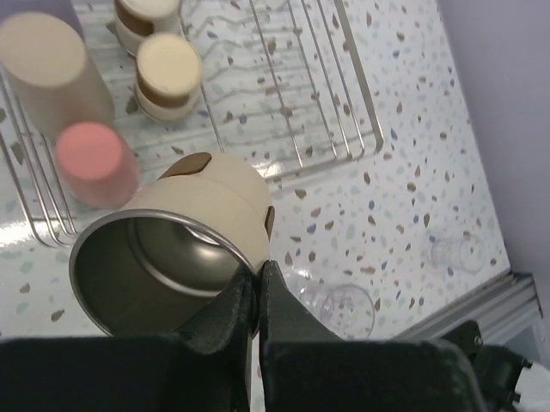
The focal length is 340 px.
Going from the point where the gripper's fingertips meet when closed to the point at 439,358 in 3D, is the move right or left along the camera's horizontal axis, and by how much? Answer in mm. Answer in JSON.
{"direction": "right", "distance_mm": 24}

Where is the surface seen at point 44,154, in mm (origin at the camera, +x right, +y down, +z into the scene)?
(-275, -63, 386)

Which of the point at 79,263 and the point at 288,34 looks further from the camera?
the point at 288,34

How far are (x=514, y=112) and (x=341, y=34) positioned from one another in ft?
1.236

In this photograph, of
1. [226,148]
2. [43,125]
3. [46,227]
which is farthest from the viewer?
[226,148]

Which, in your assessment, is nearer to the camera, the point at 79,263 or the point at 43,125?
the point at 79,263

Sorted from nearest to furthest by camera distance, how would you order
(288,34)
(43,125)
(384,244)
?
(43,125), (288,34), (384,244)

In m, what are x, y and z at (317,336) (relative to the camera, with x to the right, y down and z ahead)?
(0.008, 0.027, 0.071)

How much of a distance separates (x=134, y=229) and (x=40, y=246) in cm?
29.3

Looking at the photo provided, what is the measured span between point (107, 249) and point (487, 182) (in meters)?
0.769

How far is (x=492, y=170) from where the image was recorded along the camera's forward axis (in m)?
0.709

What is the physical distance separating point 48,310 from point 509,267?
31.78 inches

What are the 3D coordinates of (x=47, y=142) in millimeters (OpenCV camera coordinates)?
(-273, -78, 388)

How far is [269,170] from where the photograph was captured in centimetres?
49.6

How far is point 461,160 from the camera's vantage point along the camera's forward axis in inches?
26.01

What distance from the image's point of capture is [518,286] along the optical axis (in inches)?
27.05

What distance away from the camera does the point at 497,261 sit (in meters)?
0.678

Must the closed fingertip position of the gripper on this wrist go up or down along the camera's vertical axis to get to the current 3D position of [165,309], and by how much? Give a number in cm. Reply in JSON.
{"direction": "down", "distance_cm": 2.6}

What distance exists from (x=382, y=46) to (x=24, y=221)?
2.004 feet

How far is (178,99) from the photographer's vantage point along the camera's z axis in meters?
0.356

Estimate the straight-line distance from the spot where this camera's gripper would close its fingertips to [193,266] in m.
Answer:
0.053

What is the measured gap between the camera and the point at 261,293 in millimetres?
108

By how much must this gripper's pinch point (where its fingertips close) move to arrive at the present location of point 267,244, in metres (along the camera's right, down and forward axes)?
(0.002, -0.009, 0.000)

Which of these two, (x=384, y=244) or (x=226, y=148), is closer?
(x=226, y=148)

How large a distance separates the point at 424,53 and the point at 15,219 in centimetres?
71.1

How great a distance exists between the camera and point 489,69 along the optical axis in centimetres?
66.5

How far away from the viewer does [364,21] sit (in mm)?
592
